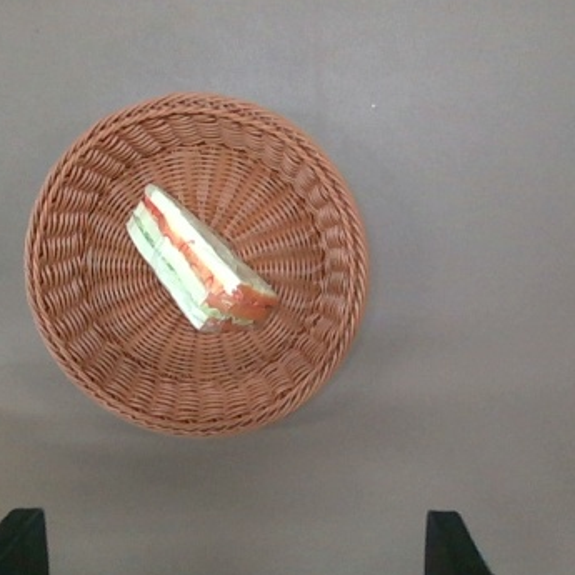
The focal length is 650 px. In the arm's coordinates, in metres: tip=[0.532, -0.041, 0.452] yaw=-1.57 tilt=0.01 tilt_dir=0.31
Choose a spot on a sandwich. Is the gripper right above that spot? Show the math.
Sandwich: at (199, 259)
Spot straight below the gripper: (275, 301)
Gap right in the image ≈ -0.057 m
Gap up in the image ≈ 0.042 m
Image right, in the arm's axes = (cos(yaw), sin(yaw)) = (cos(-1.57), sin(-1.57)) = (0.001, -1.000)
Image up, in the arm's axes = (-sin(yaw), cos(yaw)) = (1.000, 0.001)
Move = gap right × image right + gap up × image up = -0.057 × (0.001, -1.000) + 0.042 × (1.000, 0.001) = (0.042, 0.057) m
Goal = tip + move = (0.532, -0.041) + (0.042, 0.057) = (0.574, 0.016) m
Distance to move = √(0.042² + 0.057²) = 0.071 m
Lined up (within 0.02 m)? 0.071 ≥ 0.02, so no
